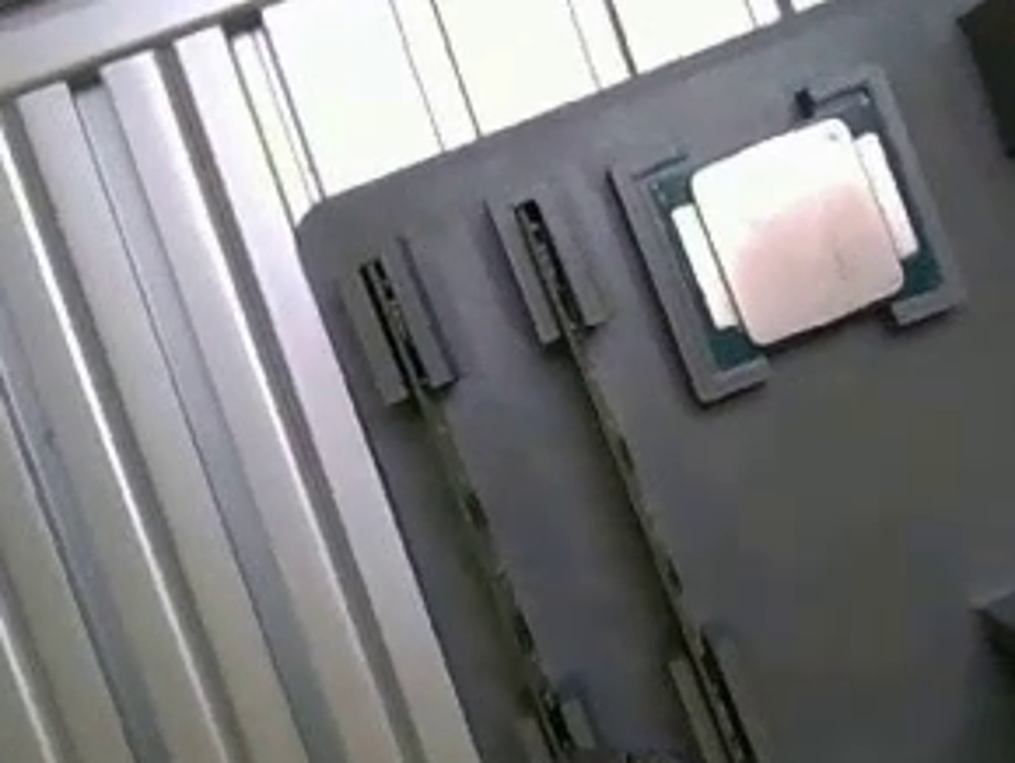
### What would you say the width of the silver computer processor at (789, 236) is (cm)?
Side to side, the width of the silver computer processor at (789, 236) is about 4.9 cm.

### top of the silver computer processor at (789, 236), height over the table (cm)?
The top of the silver computer processor at (789, 236) is 2.4 cm above the table.

